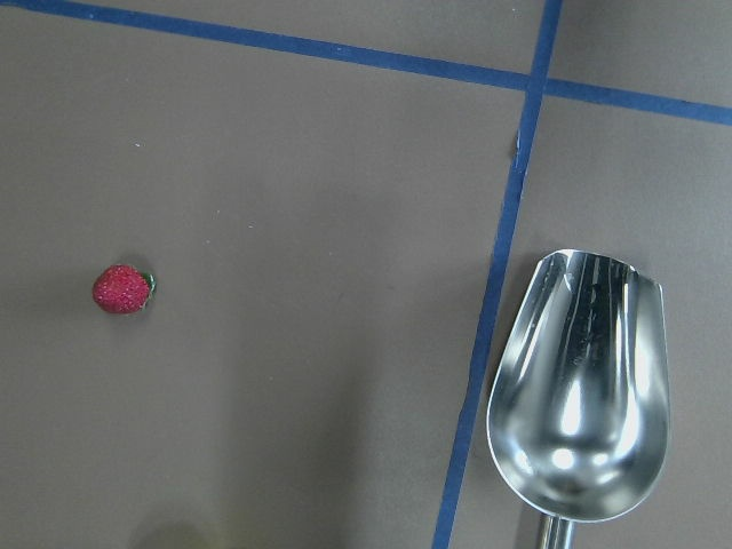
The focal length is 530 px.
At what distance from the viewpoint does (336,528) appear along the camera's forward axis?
338 mm

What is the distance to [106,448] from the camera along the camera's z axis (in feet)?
1.149

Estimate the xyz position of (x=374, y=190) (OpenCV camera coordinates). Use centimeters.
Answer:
(0.4, -5.1, 32.8)

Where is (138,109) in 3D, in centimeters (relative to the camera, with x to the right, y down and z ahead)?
(-14.7, -10.5, 34.0)

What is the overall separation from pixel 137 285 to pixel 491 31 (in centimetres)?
26.5

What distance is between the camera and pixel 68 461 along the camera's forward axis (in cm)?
35.3

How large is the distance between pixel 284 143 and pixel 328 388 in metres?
0.157

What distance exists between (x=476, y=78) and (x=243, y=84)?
145 mm

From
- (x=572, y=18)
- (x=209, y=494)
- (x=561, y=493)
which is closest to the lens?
(x=561, y=493)

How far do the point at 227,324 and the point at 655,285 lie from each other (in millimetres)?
261

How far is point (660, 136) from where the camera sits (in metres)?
0.312

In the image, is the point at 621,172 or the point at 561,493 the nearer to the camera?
the point at 561,493

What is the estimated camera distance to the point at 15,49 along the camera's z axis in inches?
13.64

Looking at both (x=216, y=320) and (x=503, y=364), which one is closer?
(x=503, y=364)

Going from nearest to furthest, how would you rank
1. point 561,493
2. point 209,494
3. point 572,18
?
point 561,493
point 572,18
point 209,494

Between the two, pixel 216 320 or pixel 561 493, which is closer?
pixel 561 493

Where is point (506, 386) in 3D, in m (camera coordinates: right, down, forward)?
(0.082, 0.067, 0.313)

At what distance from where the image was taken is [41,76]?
0.345 m

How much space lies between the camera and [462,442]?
0.329 meters

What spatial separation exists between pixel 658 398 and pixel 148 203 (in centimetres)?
33.2

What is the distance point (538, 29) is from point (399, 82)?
0.288 feet

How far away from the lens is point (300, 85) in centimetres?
33.0

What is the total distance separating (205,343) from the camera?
0.342 meters
